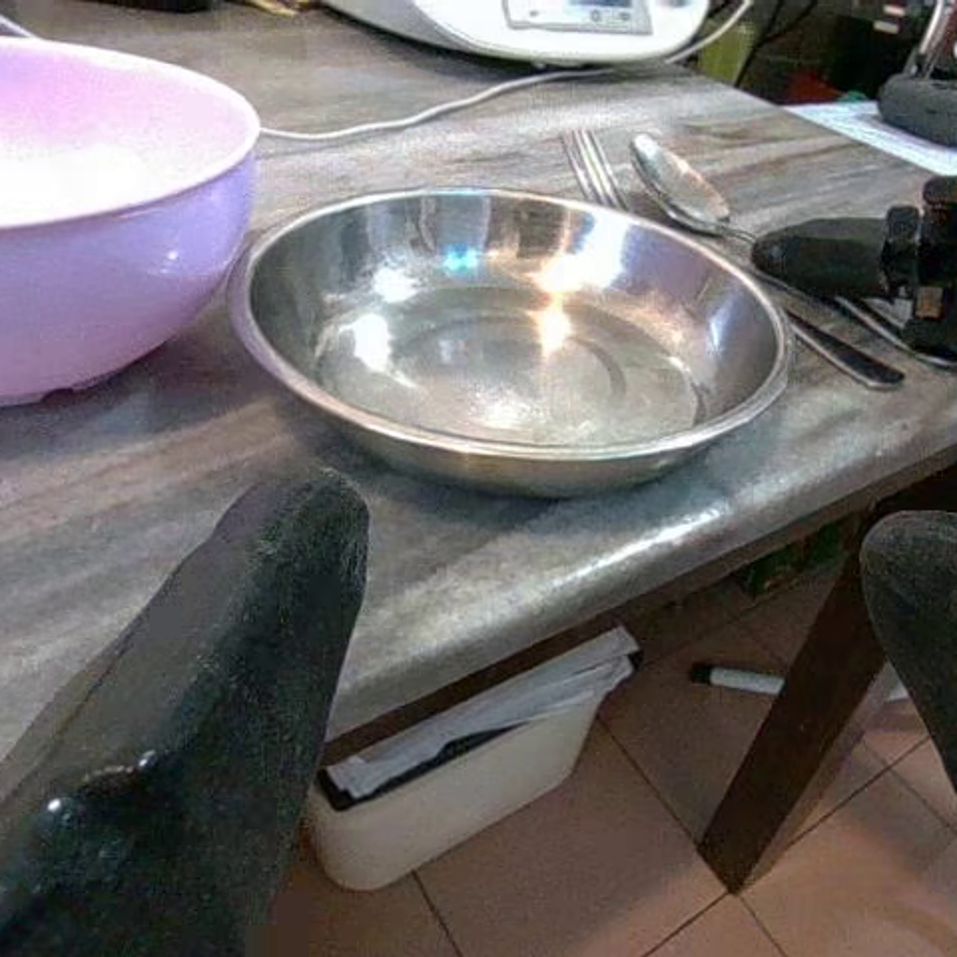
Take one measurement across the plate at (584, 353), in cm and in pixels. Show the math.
Physical size ≈ 14.8 cm
Edge pixels: (232, 295), (785, 387)
Size in the image = √((785 − 232)² + (387 − 295)²) = 561 px
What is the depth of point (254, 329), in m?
0.200
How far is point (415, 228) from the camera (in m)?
0.274
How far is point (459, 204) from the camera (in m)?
0.278
